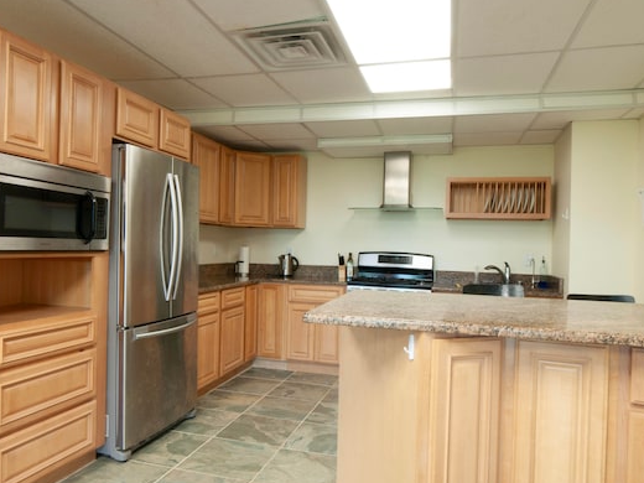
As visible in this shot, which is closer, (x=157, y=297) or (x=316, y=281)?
(x=157, y=297)

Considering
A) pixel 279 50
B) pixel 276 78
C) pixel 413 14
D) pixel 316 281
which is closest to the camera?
pixel 413 14

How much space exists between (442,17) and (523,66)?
85 cm

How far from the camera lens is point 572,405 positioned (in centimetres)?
154

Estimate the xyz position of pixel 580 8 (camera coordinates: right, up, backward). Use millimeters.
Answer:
(1167, 1057, -2117)

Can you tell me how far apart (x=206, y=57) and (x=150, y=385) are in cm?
199

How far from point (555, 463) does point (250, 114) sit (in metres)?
3.16

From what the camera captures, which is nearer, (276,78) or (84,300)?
(84,300)

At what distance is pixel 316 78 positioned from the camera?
9.98ft

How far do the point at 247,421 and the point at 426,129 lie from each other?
2.76m

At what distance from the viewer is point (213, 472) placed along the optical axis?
2.43 m

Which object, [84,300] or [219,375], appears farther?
[219,375]

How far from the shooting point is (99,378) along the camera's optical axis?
2430 millimetres

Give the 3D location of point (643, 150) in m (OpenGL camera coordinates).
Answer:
(2.33, 0.66, -3.41)

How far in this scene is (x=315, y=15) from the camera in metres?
2.20

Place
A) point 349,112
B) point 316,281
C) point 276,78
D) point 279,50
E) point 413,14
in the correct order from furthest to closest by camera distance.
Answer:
1. point 316,281
2. point 349,112
3. point 276,78
4. point 279,50
5. point 413,14

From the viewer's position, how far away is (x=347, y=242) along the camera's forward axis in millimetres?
4933

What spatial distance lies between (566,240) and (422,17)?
2379 millimetres

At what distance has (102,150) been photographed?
241cm

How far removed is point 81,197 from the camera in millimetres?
2254

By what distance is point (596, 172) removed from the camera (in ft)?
11.8

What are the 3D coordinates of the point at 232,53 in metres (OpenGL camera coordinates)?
(-0.53, 1.10, -2.66)

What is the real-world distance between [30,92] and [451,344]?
2.05m
